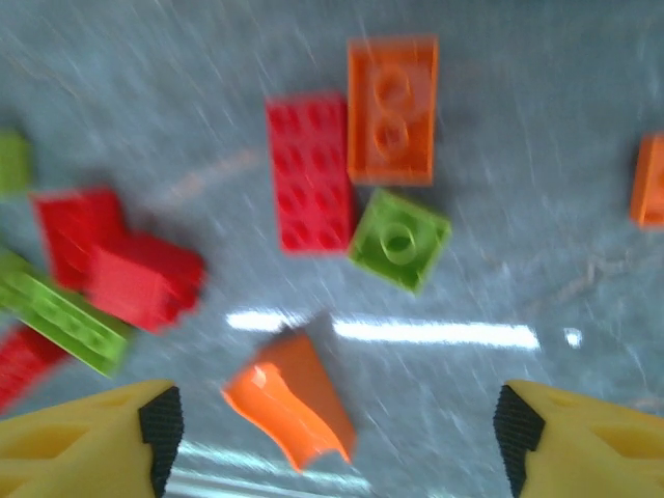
Operator: Grasp planning: width of the red lego seen at (305, 123)?
Robot: Around 3.1 centimetres across.
Operator: Verify: width of the small lime green lego seen at (399, 238) > 2 centimetres?
Robot: yes
Operator: From end to end, how long is the red lego seen at (305, 123)?
Robot: Looks like 6.3 centimetres.
Operator: depth of the small lime green lego seen at (399, 238)
Robot: Estimated at 16.3 centimetres.
Operator: Distance of the orange lego seen at (392, 72) relative to the red lego seen at (305, 123)?
Robot: Straight line: 3.9 centimetres.
